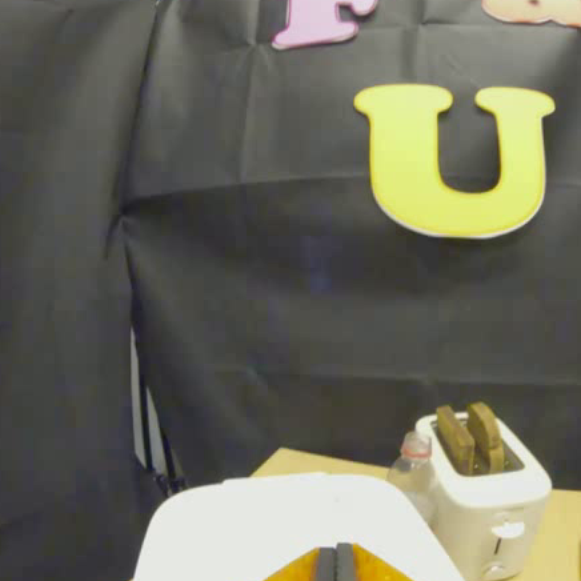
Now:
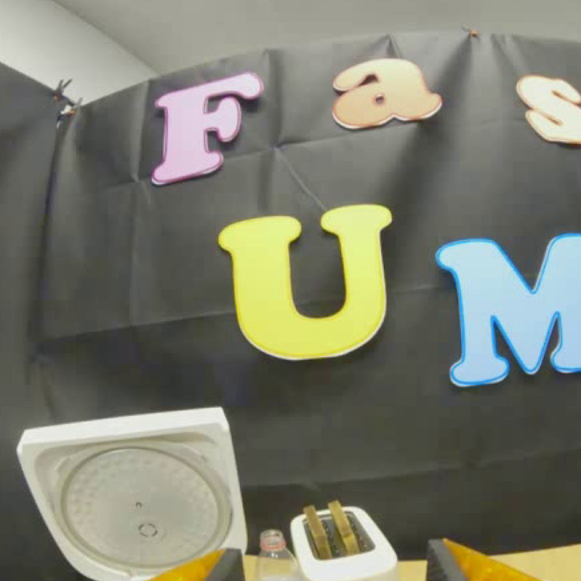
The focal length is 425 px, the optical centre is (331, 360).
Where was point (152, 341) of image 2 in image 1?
[264, 207]
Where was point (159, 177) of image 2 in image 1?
[281, 42]
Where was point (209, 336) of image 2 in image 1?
[334, 201]
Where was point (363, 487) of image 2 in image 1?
[486, 392]
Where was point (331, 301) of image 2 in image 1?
[481, 179]
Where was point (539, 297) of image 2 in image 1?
out of view
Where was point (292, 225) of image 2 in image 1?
[443, 96]
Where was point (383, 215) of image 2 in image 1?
[545, 102]
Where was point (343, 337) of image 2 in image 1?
[493, 218]
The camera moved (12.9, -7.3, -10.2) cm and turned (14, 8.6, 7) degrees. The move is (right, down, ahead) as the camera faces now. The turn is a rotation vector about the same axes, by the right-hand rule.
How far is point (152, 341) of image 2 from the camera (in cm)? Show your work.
Match in image 1: (264, 207)
Lens distortion: too large to triangulate
Depth ≈ 91.2 cm
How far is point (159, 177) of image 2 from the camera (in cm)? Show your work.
Match in image 1: (281, 42)
Lens distortion: too large to triangulate
Depth ≈ 92.7 cm
